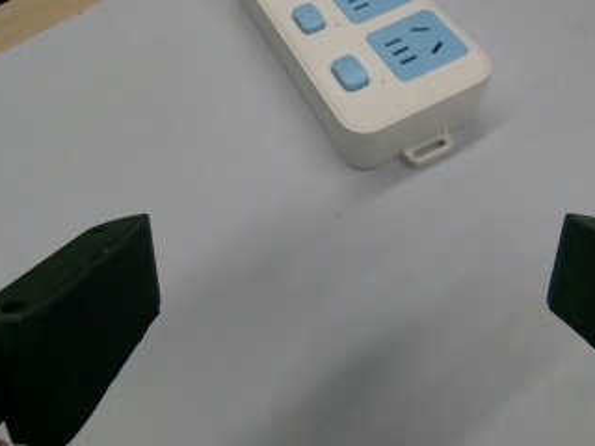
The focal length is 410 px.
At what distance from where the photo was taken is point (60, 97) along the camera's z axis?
0.24 metres

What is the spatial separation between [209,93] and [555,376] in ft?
0.68

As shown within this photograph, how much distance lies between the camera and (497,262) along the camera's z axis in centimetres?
15.6

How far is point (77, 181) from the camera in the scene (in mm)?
214

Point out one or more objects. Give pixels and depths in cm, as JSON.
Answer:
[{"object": "power strip", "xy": [395, 71], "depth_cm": 17.0}]

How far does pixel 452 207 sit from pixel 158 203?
13.6 centimetres

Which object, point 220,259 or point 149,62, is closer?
point 220,259

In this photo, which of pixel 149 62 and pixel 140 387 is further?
pixel 149 62

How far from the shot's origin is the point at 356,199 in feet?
0.59

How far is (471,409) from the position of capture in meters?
0.14

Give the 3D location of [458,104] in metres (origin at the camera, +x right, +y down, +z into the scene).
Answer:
(0.069, -0.050, 0.168)

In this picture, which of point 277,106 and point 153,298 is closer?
point 153,298

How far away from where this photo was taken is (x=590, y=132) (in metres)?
0.17

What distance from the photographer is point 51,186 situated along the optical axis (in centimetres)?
21.5

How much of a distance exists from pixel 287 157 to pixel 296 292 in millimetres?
68

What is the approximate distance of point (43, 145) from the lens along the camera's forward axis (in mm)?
229

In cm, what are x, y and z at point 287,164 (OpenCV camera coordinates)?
(-0.5, -2.8, 19.5)

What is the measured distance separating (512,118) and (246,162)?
5.06 inches
